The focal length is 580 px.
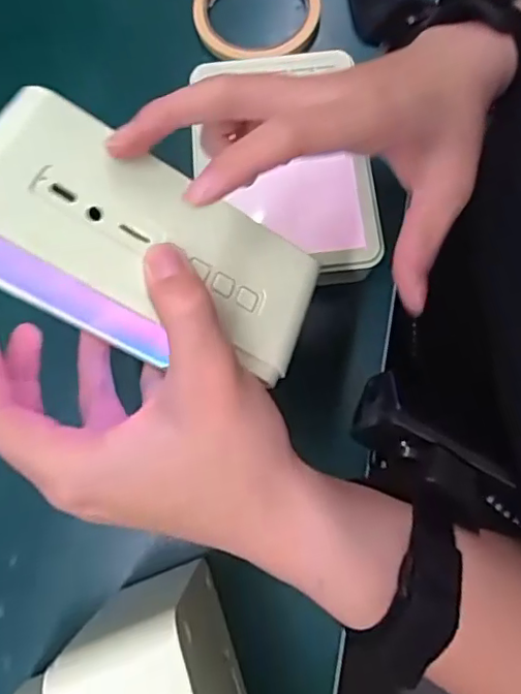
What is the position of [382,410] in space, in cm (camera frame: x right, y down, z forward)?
(5.2, 2.1, 25.8)

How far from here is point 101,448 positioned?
0.219 meters

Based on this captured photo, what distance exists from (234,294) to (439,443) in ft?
0.357

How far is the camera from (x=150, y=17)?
0.474 meters

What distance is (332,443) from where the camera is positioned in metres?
0.375

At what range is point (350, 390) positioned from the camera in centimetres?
37.4

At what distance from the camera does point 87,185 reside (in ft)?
0.651

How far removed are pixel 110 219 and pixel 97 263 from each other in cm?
1.6

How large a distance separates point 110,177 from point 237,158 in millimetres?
54

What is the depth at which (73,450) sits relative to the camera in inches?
8.66

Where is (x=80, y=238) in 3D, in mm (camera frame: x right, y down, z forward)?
(-62, -41, 198)

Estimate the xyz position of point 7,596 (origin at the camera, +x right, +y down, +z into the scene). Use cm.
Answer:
(-13.7, 12.4, 37.2)

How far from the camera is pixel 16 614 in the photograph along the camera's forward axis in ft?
1.221

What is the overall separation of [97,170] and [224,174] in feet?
0.178

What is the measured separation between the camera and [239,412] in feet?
0.677

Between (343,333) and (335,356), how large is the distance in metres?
0.016

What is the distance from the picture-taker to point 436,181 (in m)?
0.220
